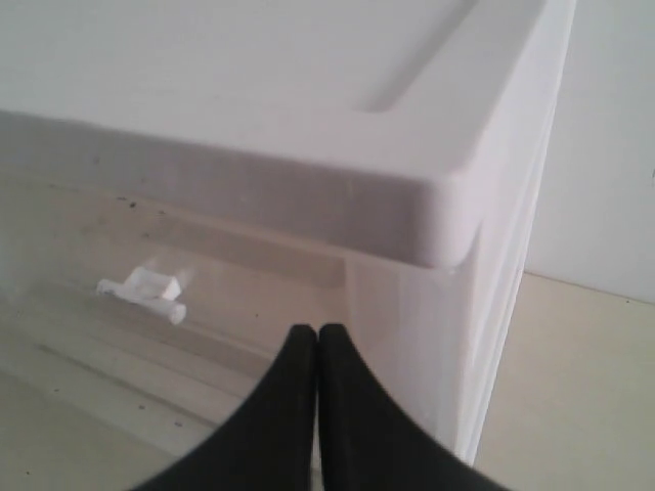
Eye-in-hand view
> Depth of point (599, 414) from the viewer? (in millimeters)
293 mm
> Let me know the depth of point (118, 423). (in millimeters)
315 mm
> Compute the depth of point (28, 440) in camera coordinates. (in millimeters)
313 mm
> Let me know the depth of point (52, 407). (in millimeters)
330 mm
> What's the camera's distance to point (517, 396)? (in millimeters)
308 mm
> 44 mm — is point (279, 226) closer than that to the camera? True or false?
false
